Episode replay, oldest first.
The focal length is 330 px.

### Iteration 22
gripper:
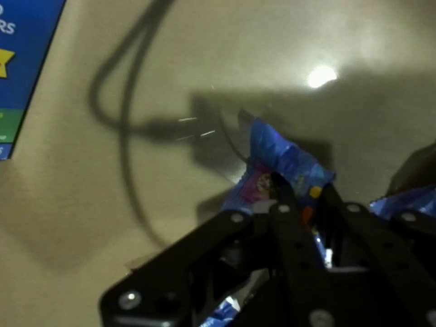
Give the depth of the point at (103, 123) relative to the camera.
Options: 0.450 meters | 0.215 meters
0.215 meters

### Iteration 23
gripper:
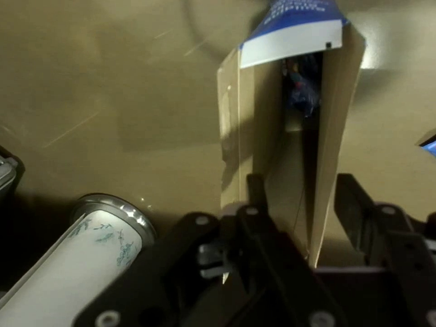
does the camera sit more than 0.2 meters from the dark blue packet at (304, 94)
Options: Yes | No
Yes
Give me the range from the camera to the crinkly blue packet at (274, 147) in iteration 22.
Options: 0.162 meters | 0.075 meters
0.162 meters
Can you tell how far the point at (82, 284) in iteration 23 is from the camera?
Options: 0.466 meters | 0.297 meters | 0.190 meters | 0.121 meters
0.466 meters
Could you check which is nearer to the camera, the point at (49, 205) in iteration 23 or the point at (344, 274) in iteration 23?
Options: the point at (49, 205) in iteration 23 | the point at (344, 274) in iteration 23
the point at (344, 274) in iteration 23
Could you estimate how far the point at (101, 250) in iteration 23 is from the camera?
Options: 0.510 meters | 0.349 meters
0.510 meters
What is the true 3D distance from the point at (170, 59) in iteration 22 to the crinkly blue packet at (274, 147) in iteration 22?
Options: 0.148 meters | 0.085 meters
0.085 meters
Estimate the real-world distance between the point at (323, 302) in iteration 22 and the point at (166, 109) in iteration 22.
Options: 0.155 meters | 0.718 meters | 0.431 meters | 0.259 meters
0.155 meters
